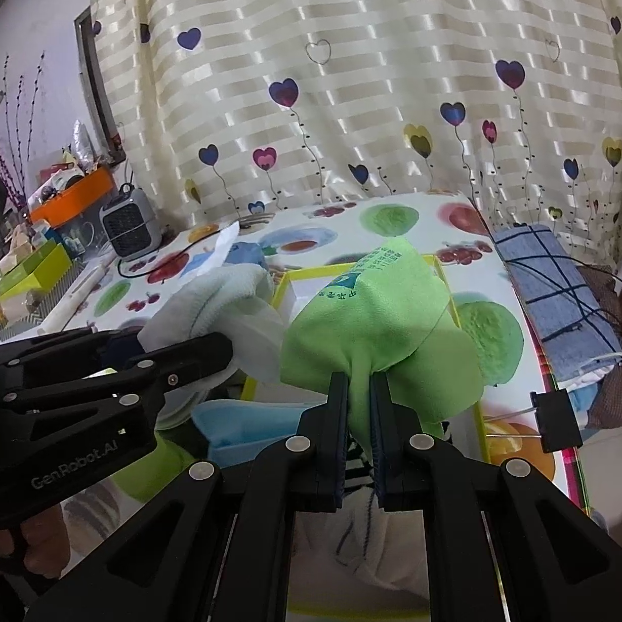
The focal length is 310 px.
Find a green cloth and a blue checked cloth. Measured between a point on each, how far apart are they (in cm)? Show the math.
Green cloth: at (382, 317), depth: about 12.1 cm
Blue checked cloth: at (588, 346), depth: about 41.1 cm
Offset across the image: about 38.7 cm
Depth offset = 41.1 - 12.1 = 29.0 cm
Total distance = sqrt(offset across the image^2 + depth offset^2) = sqrt(38.7^2 + 29.0^2) = 48.4 cm
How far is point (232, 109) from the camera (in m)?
0.50
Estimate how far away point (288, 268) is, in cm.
37.7
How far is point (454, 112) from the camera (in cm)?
45.7
